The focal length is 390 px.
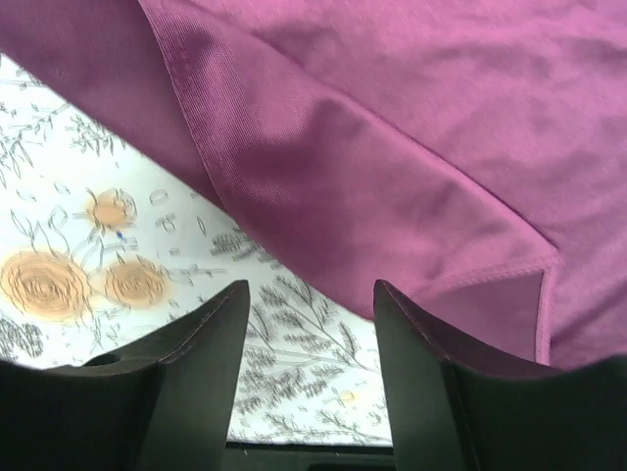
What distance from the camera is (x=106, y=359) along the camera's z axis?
0.242 feet

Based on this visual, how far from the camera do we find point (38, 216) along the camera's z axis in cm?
16.6

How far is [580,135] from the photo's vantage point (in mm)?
169

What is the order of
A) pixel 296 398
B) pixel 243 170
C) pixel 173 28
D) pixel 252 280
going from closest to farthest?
1. pixel 173 28
2. pixel 243 170
3. pixel 252 280
4. pixel 296 398

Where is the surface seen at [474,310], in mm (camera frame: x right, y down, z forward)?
(88, 39, 211)

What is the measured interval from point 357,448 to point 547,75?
0.243 meters

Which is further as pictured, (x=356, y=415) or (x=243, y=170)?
(x=356, y=415)

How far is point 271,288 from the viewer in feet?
0.634

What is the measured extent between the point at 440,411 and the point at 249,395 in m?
0.179

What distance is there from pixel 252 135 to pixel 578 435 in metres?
0.144

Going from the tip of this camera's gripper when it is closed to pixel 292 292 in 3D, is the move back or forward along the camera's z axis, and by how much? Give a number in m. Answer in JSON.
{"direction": "forward", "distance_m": 0.046}

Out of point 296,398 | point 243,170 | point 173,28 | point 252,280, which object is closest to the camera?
point 173,28

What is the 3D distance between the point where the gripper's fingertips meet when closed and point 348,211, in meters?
0.046

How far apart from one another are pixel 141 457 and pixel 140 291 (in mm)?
136

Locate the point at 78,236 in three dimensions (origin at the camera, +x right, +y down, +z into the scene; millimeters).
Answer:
(-106, -1, 172)

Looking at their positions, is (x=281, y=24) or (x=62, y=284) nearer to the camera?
(x=281, y=24)

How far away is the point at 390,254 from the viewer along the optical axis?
19.0 cm

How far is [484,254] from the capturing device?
19.4 centimetres

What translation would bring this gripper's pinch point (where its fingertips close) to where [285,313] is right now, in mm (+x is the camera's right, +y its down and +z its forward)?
(-13, 19, 52)

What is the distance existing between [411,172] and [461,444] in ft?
0.413

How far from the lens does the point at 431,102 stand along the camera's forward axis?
0.515ft

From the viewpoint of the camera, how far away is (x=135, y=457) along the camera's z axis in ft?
0.205

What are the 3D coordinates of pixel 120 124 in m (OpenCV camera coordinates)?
(-0.076, -0.046, 0.151)

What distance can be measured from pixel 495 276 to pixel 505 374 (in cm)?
15.3

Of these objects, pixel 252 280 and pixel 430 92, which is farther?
pixel 252 280

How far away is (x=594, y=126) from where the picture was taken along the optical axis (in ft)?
0.548

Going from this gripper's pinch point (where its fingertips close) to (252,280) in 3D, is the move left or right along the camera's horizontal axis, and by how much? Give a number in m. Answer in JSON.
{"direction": "left", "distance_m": 0.029}
